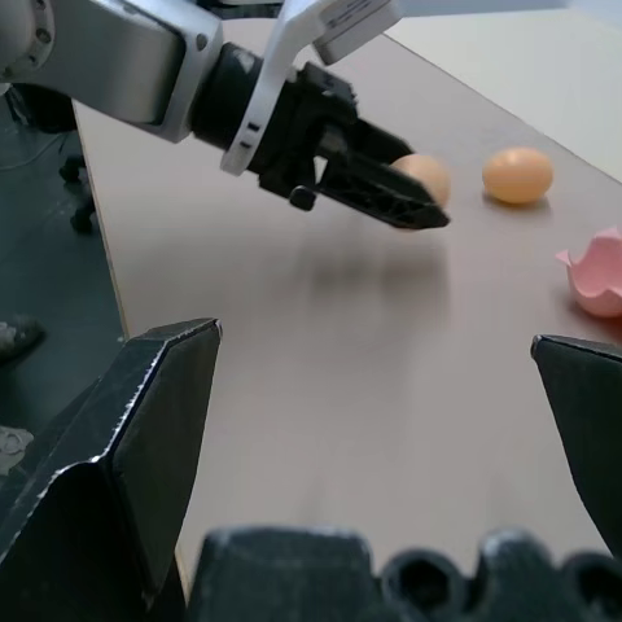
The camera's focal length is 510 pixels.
Would a 1 in slot accommodate the egg @ 518,175 widthwise? (Y/N)
N
Please report the distance between the lens and the egg @ 518,175.
14.0 in
